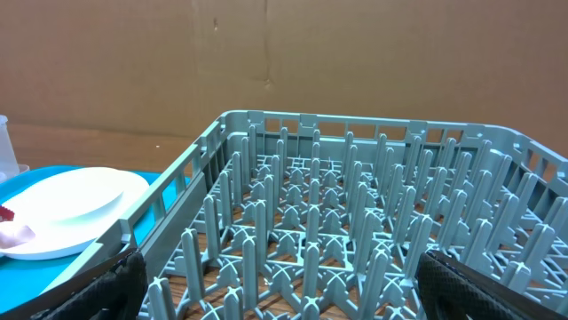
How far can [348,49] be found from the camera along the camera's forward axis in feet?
1.74

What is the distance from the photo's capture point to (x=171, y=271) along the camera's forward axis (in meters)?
0.30

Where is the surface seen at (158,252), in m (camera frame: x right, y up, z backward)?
(-0.123, -0.094, -0.287)

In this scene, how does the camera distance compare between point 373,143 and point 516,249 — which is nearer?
point 516,249

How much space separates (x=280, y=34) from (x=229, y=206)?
35.0cm

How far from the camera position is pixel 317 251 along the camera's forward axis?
0.776 ft

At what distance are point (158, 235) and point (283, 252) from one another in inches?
5.34

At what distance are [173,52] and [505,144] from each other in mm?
629

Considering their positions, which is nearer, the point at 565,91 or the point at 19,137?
the point at 565,91

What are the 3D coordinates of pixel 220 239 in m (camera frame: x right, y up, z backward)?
(-0.068, -0.090, -0.321)

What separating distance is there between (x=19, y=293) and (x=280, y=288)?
0.26 meters

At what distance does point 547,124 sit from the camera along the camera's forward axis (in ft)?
1.71

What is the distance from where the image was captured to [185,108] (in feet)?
2.08

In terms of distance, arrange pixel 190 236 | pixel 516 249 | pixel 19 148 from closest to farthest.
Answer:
pixel 190 236
pixel 516 249
pixel 19 148

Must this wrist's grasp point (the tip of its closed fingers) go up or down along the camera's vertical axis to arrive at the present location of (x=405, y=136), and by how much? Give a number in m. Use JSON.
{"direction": "up", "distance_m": 0.073}

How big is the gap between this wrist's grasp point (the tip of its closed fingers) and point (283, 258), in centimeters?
24.4

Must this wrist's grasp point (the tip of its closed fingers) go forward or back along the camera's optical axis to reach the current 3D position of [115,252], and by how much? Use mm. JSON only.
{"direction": "forward", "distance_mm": 139}

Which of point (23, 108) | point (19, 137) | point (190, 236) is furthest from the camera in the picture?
point (23, 108)

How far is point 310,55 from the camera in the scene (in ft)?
1.79

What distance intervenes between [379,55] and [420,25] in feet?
0.26

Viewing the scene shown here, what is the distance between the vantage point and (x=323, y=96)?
57.1 cm

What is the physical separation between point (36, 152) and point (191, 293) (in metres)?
0.54

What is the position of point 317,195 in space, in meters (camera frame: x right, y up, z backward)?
(0.049, -0.050, -0.394)

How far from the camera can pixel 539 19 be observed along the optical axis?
1.521 ft

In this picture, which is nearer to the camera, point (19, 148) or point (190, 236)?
point (190, 236)

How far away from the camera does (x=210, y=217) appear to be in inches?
11.70

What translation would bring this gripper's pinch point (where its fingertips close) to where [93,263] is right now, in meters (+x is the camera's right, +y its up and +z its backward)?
(-0.135, -0.041, -0.111)
